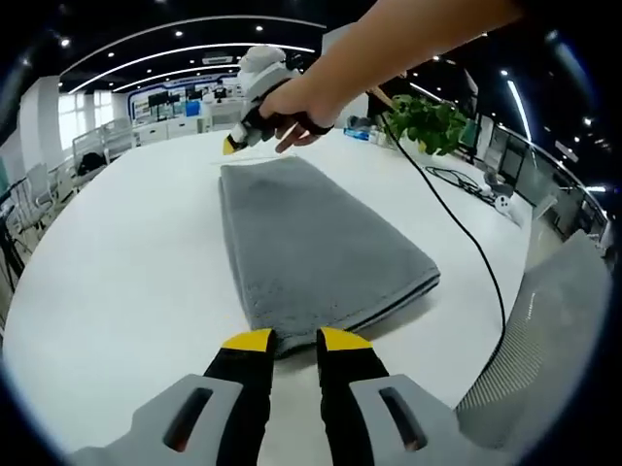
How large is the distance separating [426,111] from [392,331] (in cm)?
80.4

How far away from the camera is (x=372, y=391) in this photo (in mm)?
53

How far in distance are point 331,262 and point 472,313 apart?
0.17 meters

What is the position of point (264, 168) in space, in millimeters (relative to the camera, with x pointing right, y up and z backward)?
(-79, 130, -375)

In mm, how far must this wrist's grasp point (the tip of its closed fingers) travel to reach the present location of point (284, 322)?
16

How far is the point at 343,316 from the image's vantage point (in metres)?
0.14

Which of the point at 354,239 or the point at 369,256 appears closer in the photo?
the point at 369,256

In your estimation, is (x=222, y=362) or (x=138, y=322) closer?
(x=222, y=362)

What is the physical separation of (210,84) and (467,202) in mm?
6296

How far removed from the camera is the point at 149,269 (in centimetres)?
17.1

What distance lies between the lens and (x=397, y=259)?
180 mm

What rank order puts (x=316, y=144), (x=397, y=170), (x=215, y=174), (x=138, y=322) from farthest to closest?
(x=316, y=144), (x=397, y=170), (x=215, y=174), (x=138, y=322)

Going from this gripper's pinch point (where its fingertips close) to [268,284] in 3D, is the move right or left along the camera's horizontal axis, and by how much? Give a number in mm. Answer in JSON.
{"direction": "left", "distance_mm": 27}

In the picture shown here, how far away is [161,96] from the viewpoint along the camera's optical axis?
11.058 feet

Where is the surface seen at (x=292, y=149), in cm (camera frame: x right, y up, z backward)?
(-4.3, 26.9, -59.4)

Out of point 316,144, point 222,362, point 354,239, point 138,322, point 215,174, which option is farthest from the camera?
point 316,144

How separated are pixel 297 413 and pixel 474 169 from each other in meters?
1.69

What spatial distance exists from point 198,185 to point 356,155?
48.2 cm

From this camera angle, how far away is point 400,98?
689mm

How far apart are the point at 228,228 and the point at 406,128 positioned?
76.3 centimetres

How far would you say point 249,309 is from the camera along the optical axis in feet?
0.46

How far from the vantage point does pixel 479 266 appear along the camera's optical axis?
8.83 inches

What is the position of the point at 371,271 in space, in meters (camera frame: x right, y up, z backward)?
(0.057, -0.030, -0.171)

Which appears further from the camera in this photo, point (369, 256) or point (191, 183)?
point (191, 183)

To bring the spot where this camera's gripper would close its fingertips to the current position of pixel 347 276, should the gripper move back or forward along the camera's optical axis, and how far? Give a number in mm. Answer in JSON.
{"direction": "forward", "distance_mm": 42}

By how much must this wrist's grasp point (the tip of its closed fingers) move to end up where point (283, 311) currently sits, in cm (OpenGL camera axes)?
(-1.4, -0.2, -1.4)

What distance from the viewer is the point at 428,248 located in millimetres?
248
